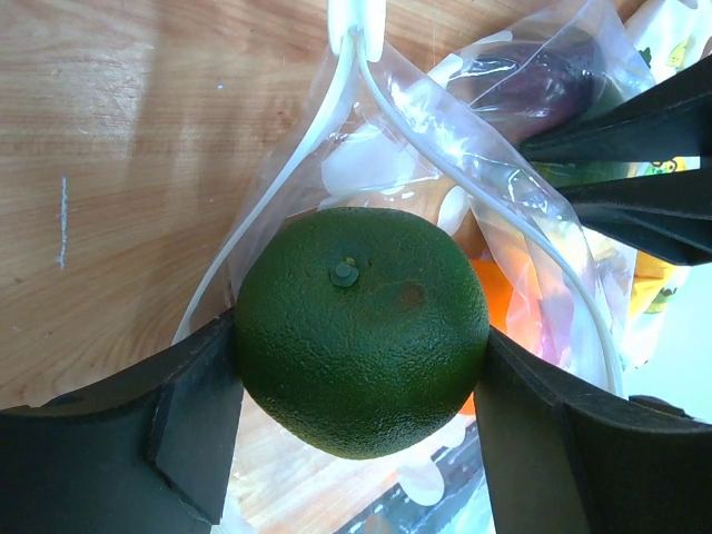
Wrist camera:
* **depth at the green fruit at [362, 322] (centimeters):** 10.5
* **fingertip-to-green fruit at [362, 322] lateral offset (centimeters):** right 0.1
